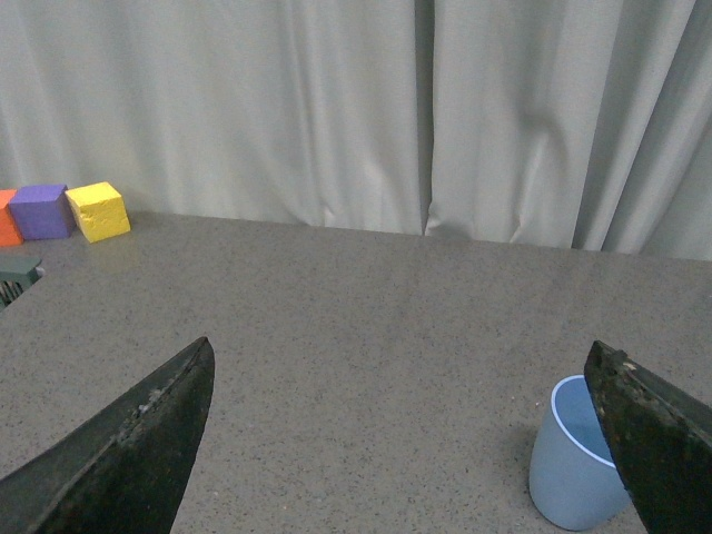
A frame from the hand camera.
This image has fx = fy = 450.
(1) Depth reading at point (473, 296)? (in cm) Just the number.
Solution: 58.7
(2) Tell me how far into the scene point (20, 415) sits, measured from the camera. (in cm) Just the number.
Solution: 39.2
(3) What's the z-distance of point (463, 135) from the camera? (in cm) Just the number.
Solution: 60.8
(4) Tell me how far it is between point (361, 109) and point (20, 415). (in cm) Just the number.
Solution: 51.9
